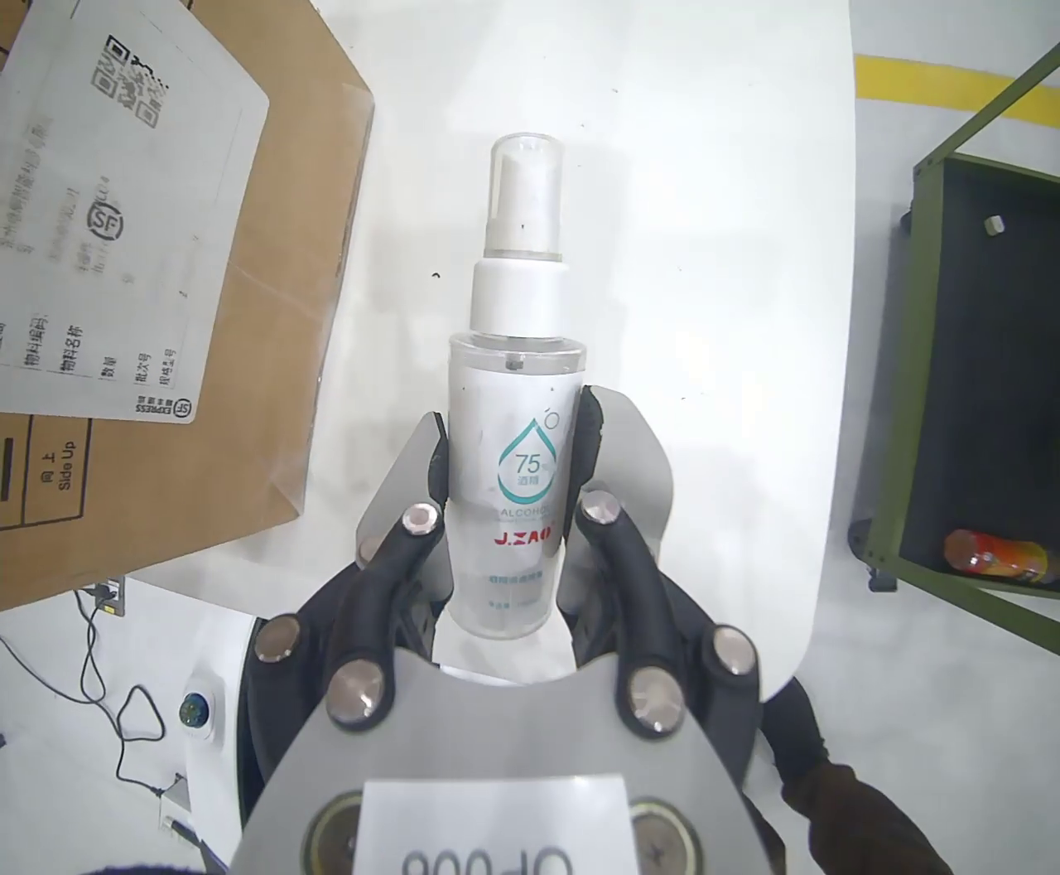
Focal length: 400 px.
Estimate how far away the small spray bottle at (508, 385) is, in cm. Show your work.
Real span ≈ 3.6 cm
Edges: (449, 382), (579, 389)
Apparent span = √((579 − 449)² + (389 − 382)²) = 130 px
Depth = focal length × real span ÷ apparent span = 400 × 3.6 ÷ 130 = 11.1 cm
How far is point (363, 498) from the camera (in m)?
0.212
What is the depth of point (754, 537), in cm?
17.4
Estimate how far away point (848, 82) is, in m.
0.166
